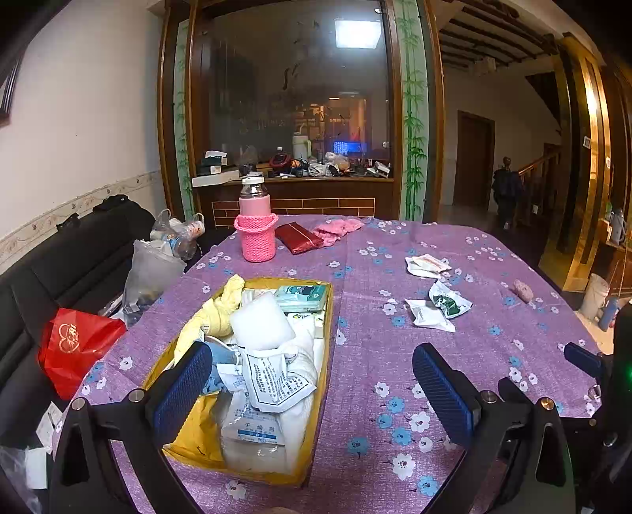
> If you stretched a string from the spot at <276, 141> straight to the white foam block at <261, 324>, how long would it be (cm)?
138.7 cm
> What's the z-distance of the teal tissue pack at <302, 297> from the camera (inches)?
13.2 in
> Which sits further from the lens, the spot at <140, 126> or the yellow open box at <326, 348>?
the spot at <140, 126>
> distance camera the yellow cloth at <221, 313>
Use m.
0.301 m
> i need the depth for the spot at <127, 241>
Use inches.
40.0 in
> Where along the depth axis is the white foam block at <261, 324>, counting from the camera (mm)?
279 mm
